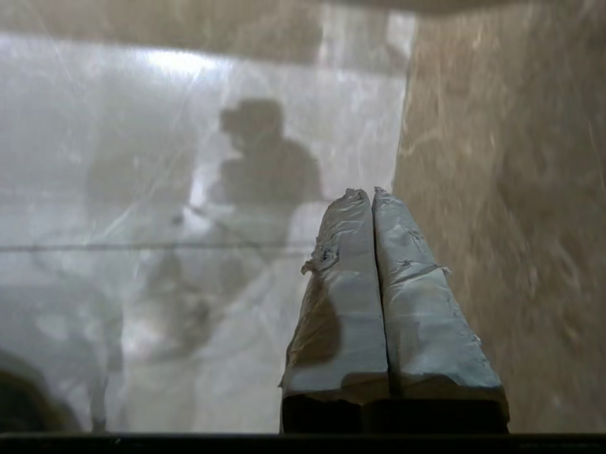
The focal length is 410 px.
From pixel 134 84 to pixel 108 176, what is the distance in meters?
0.115

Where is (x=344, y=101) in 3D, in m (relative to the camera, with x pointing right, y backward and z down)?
(0.056, -0.540, -0.168)

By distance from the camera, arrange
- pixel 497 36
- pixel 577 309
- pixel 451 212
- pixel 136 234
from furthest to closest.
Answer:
1. pixel 136 234
2. pixel 451 212
3. pixel 497 36
4. pixel 577 309

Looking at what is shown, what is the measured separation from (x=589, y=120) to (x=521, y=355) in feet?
0.666

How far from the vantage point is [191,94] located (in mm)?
503

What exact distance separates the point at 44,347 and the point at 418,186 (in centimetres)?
55.0

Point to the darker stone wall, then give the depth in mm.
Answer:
(560,221), 302 mm

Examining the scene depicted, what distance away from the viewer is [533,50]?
32.4 centimetres

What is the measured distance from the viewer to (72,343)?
1.919ft

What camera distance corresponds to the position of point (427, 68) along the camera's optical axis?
491 millimetres

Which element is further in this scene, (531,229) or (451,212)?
(451,212)

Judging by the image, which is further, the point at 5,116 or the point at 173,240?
the point at 173,240

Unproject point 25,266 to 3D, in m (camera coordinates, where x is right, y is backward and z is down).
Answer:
(-0.346, -0.534, 0.050)

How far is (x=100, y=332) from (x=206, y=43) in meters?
0.413

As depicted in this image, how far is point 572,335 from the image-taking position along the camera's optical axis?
29.1 cm

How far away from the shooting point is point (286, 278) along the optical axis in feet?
2.026

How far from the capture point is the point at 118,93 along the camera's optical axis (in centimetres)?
48.6

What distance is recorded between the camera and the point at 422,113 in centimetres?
50.5
